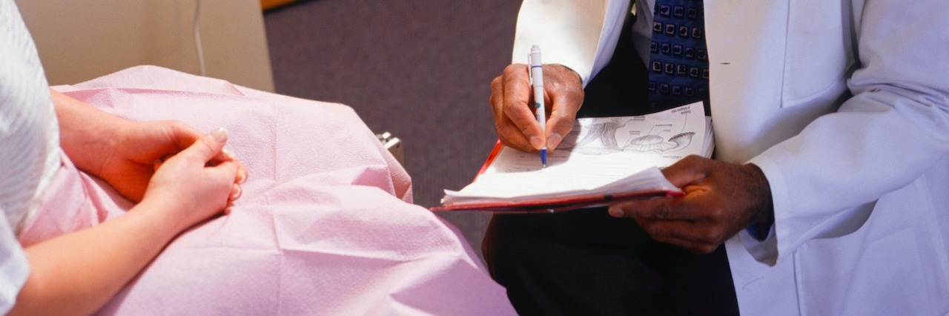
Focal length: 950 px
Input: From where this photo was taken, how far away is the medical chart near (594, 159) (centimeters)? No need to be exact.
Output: about 99 centimeters
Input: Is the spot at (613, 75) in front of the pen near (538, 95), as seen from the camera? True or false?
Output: false
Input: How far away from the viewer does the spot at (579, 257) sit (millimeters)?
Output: about 1014 millimeters
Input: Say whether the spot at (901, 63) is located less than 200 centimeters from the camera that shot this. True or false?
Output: true
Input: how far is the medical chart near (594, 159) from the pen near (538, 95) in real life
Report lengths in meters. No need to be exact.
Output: about 0.10 meters
